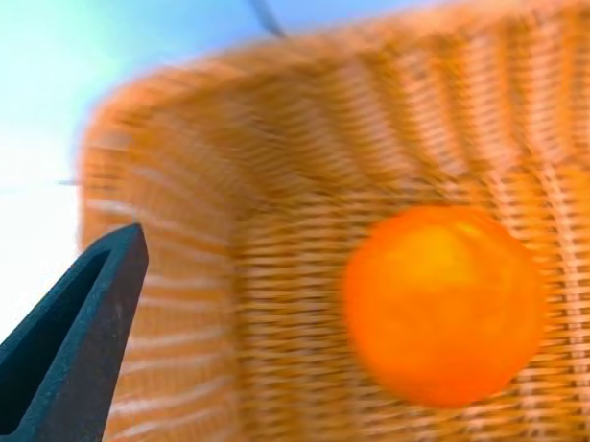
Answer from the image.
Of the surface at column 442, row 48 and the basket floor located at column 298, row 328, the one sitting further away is the basket floor located at column 298, row 328.
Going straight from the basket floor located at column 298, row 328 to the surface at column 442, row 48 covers 0.14 meters.
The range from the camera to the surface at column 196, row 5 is 0.22 meters.
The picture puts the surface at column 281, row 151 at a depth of 0.29 meters.
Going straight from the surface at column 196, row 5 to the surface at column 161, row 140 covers 0.07 meters.
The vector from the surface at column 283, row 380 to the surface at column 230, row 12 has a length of 0.16 meters.
